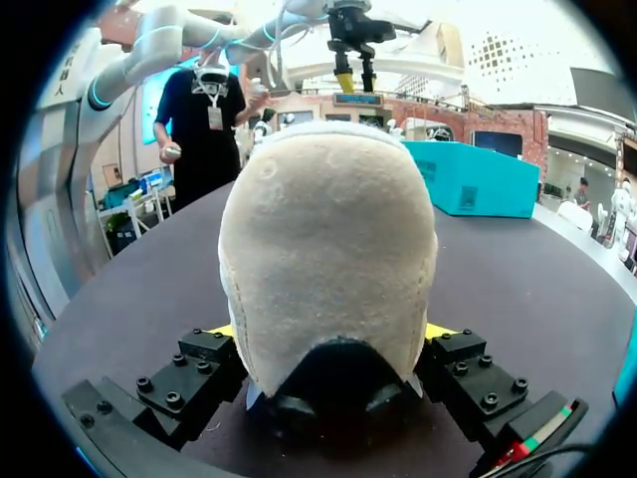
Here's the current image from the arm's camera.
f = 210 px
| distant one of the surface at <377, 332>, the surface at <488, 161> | the surface at <488, 161> |
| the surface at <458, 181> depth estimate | 0.326 m |
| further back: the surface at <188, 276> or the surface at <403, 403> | the surface at <188, 276> |
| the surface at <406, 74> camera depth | 3.923 m |
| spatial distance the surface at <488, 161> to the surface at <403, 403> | 0.432 m |
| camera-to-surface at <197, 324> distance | 0.137 m |
